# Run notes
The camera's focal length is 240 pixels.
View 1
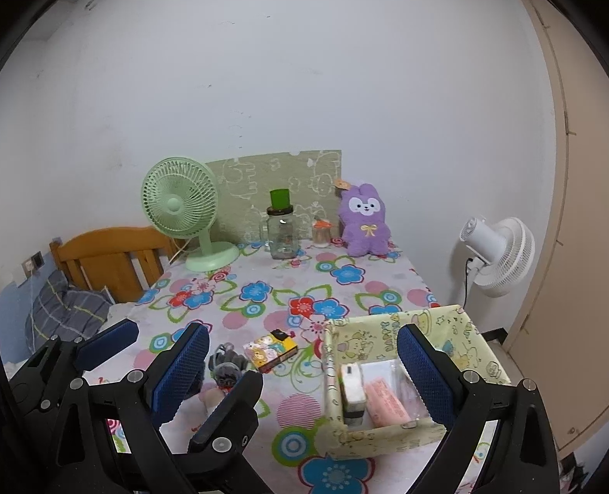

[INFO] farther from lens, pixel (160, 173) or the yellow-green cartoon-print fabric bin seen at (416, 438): pixel (160, 173)
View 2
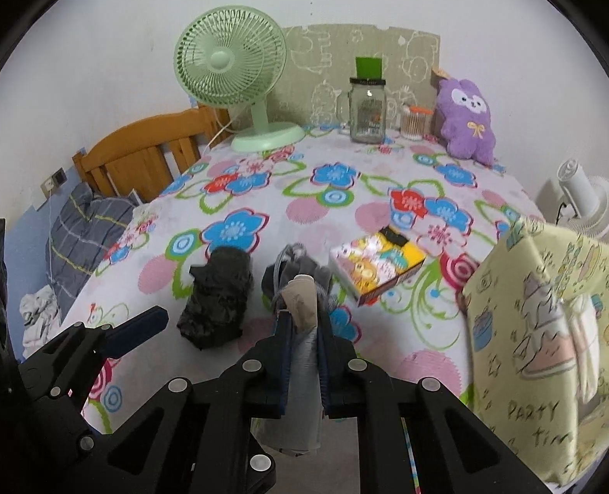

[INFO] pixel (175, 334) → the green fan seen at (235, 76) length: 400 mm
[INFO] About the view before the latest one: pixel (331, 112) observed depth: 628 mm
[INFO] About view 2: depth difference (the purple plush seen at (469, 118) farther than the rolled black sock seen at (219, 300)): 183 mm
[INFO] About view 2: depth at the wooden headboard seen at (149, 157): 691 mm
